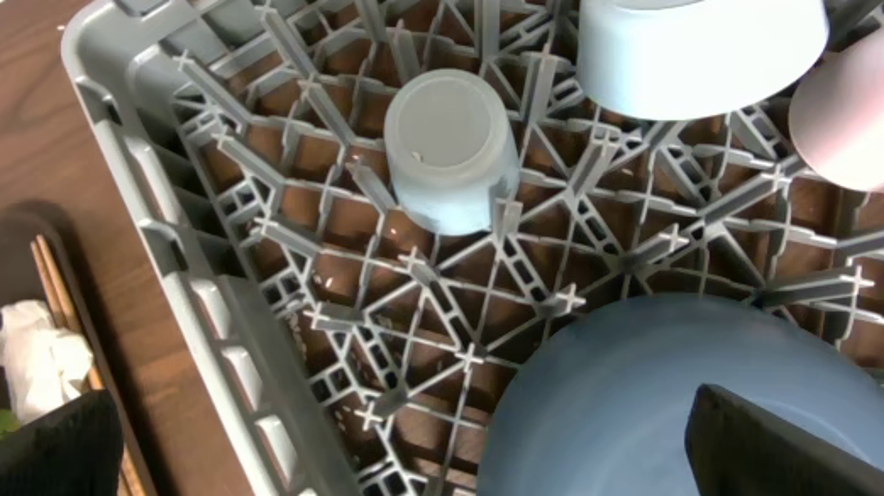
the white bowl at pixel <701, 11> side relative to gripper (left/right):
right
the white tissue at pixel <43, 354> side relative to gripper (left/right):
left
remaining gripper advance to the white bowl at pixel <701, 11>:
179 mm
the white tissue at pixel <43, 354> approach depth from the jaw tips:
219 mm
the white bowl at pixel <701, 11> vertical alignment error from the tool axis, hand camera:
up by 62 mm
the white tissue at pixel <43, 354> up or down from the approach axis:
down
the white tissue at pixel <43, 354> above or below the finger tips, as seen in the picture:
above
